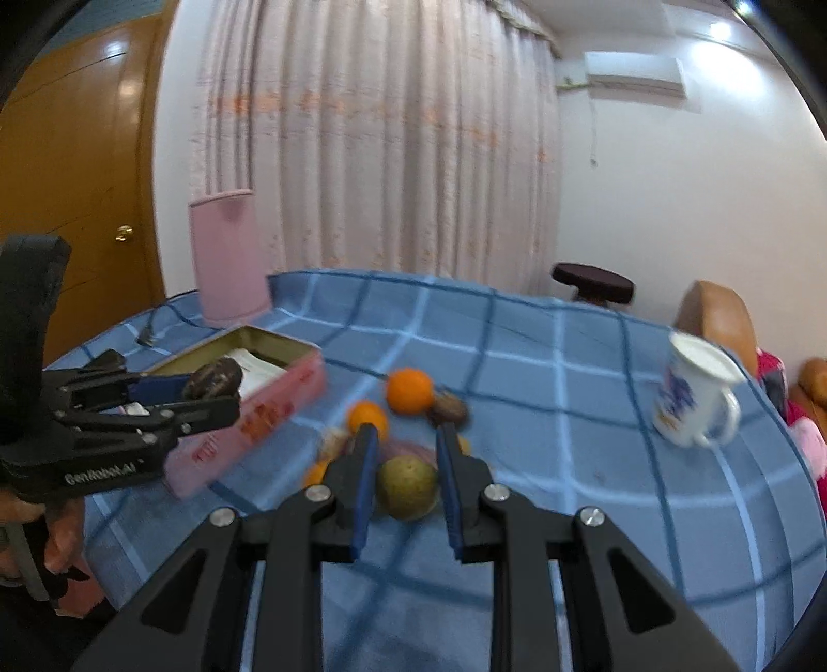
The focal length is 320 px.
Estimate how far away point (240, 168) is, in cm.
86.6
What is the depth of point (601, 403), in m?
0.305
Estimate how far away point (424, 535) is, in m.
0.184
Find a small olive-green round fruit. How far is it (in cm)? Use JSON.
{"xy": [406, 482], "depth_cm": 10.6}
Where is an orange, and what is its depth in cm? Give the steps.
Location: (409, 393)
Endpoints: (386, 391), (433, 391)
Size in pixels = 433 − 386 = 47 px
True size ≈ 4.4 cm
Depth = focal length × true size / size in pixels = 320 × 4.4 / 47 = 30.0 cm
